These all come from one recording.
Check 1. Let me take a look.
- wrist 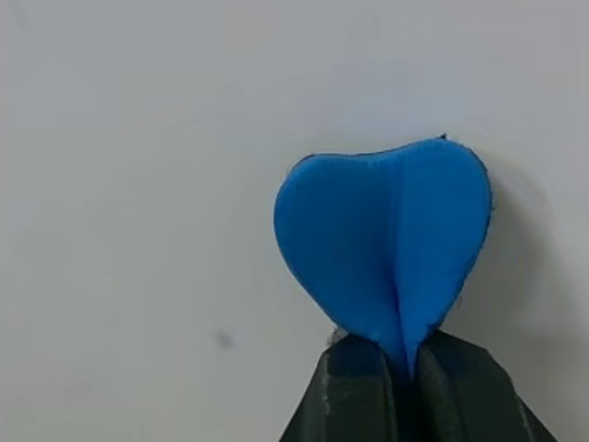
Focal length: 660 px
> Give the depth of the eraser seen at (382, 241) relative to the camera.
91 millimeters
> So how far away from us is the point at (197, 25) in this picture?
101 millimeters
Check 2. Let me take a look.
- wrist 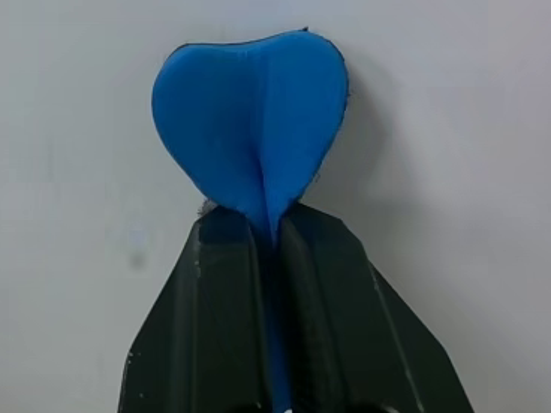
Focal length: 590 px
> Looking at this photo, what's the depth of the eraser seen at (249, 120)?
91 millimeters
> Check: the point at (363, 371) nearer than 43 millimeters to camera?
no
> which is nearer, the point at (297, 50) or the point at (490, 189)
the point at (297, 50)
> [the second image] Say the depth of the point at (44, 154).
113 millimeters
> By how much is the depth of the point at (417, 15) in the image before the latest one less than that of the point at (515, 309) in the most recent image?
26 millimeters
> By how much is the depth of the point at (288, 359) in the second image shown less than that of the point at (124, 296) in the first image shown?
34 millimeters
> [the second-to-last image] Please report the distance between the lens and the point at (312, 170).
90 millimeters
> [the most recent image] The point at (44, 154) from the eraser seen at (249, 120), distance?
47 millimeters
